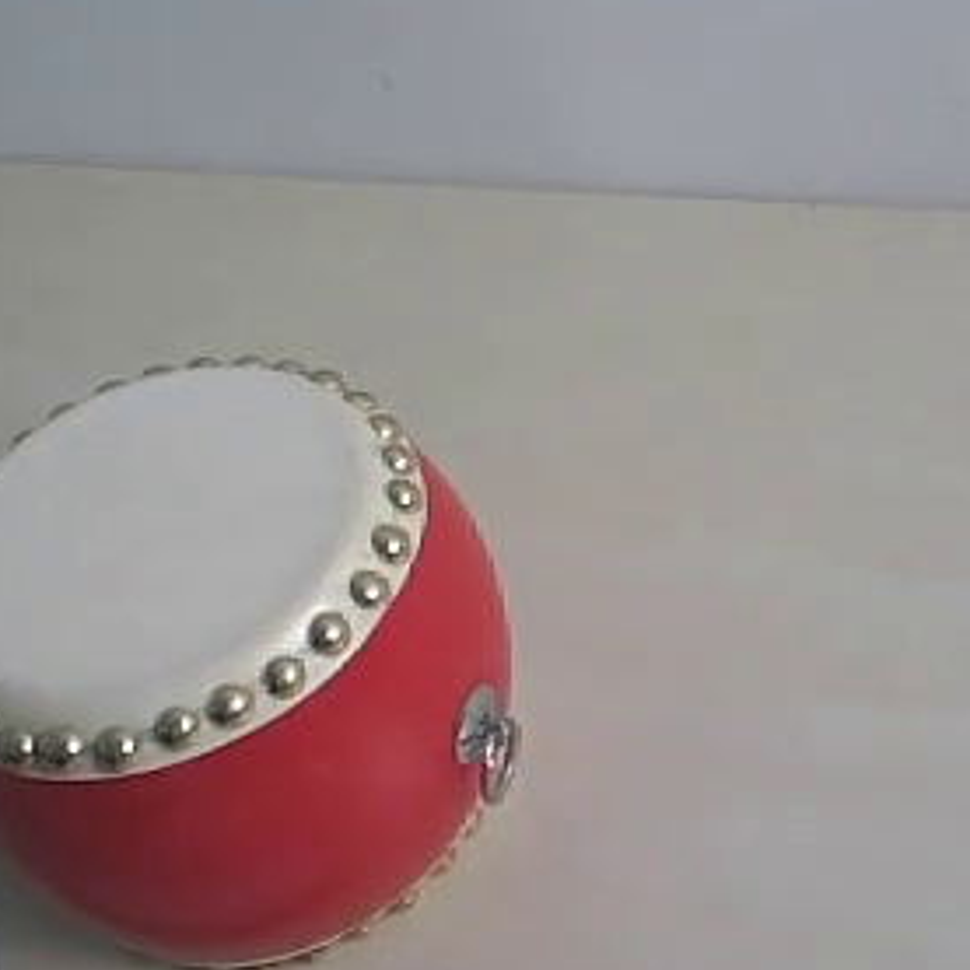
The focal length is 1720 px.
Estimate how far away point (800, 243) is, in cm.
60.5
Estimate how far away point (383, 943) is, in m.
0.435
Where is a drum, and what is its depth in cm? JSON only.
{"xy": [208, 621], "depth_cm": 37.7}
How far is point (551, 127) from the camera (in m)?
0.635
